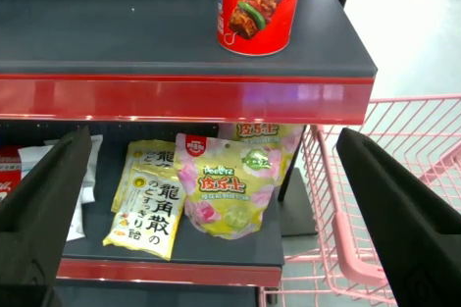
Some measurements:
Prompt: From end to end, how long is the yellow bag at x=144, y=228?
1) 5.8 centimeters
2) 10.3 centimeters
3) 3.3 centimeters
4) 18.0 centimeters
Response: 4) 18.0 centimeters

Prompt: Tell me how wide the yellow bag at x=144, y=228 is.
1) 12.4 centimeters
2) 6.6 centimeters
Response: 1) 12.4 centimeters

